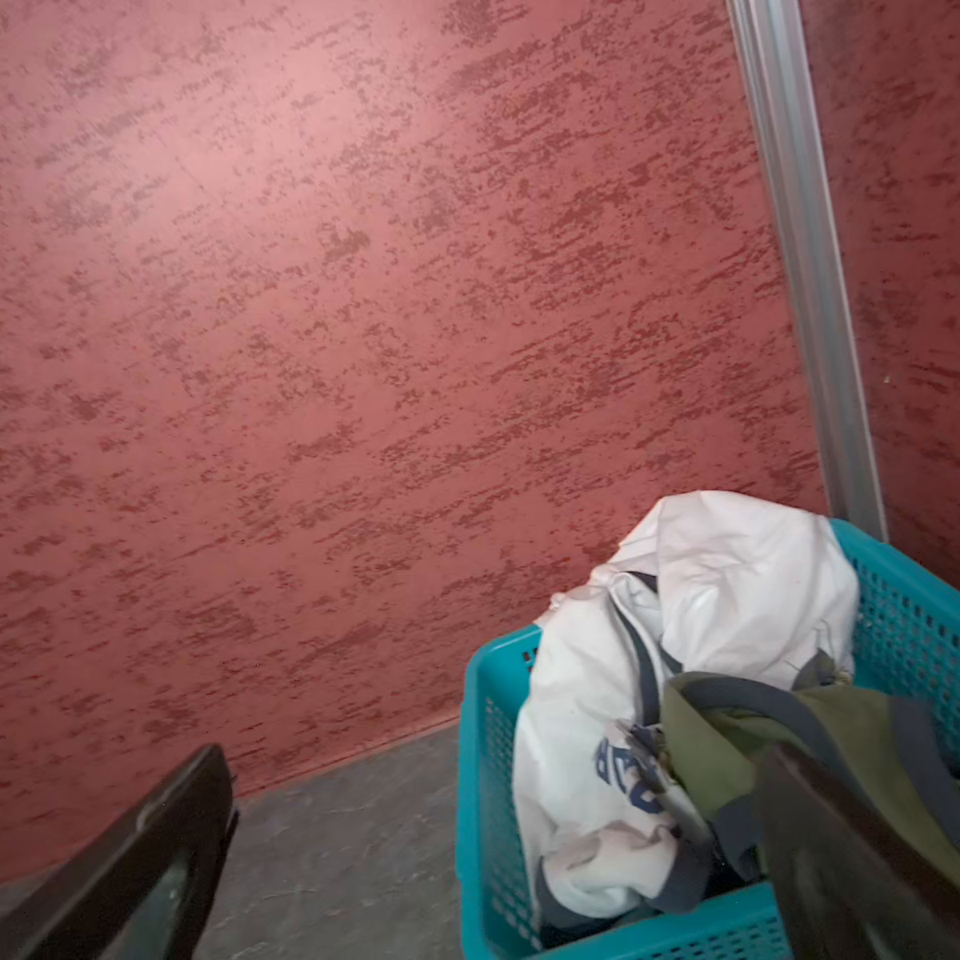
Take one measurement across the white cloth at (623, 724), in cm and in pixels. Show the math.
Actual size ≈ 32.1 cm
Edges: (522, 842), (806, 512)
Apparent size = √((806 − 522)² + (842 − 512)²) = 435 px
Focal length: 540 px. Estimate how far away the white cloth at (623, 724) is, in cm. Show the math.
Distance from the camera = focal length × actual size ÷ apparent size = 540 × 32.1 ÷ 435 = 39.8 cm
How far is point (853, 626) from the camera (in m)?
0.392
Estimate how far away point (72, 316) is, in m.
0.467
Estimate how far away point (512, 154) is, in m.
0.440
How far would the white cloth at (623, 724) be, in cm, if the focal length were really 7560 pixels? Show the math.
Distance from the camera = focal length × actual size ÷ apparent size = 7560 × 32.1 ÷ 435 = 557.9 cm
